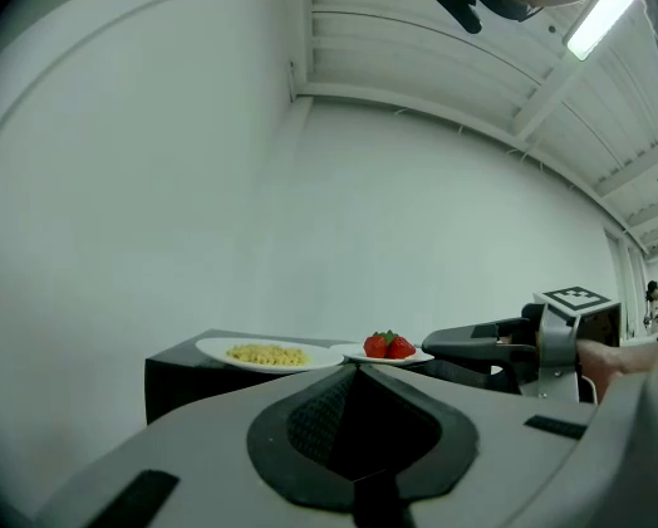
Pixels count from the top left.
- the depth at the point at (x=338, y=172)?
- 1.103 meters.
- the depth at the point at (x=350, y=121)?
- 1.231 meters.
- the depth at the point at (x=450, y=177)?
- 1.095 meters.
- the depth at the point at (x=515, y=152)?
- 1.185 meters.
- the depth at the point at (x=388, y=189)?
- 1.070 meters.
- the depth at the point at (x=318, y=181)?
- 1.086 meters.
